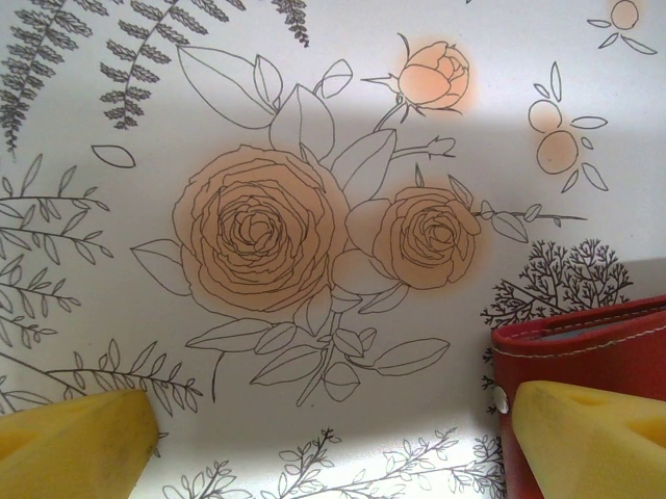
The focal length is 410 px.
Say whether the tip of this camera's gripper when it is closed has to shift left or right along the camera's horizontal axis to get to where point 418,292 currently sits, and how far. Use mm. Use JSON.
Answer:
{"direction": "right", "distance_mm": 19}

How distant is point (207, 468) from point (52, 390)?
39 mm

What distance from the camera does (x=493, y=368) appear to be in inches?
4.13

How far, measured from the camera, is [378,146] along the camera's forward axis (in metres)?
0.099

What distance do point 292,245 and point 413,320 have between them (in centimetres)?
3.6

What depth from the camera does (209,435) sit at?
0.312 ft

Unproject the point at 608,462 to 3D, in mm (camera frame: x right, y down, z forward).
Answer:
(47, 37, 70)

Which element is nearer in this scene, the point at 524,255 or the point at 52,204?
the point at 52,204

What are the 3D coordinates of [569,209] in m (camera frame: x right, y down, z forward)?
(0.063, -0.011, 0.109)

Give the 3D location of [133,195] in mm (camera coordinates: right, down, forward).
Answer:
(-45, -12, 90)

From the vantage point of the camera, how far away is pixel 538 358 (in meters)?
0.092

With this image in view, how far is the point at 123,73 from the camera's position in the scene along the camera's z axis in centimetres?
8.8

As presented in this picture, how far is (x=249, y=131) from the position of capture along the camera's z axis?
0.307ft

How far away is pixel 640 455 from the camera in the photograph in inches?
2.49

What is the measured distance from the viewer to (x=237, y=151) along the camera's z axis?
93 millimetres

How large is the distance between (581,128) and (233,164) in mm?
92

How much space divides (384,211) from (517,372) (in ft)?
0.162

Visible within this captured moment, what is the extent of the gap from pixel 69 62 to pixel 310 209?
6.1 cm

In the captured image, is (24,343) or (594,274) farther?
(594,274)

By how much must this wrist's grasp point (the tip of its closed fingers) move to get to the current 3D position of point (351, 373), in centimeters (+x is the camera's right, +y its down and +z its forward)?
(0.2, -0.4, 0.7)

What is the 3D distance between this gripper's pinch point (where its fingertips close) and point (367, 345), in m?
0.014

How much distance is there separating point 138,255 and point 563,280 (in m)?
0.108

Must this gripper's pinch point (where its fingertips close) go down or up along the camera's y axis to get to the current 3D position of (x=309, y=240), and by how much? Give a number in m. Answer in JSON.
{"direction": "up", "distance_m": 0.037}

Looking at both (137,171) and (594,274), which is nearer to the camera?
(137,171)

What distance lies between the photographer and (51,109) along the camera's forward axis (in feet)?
0.283
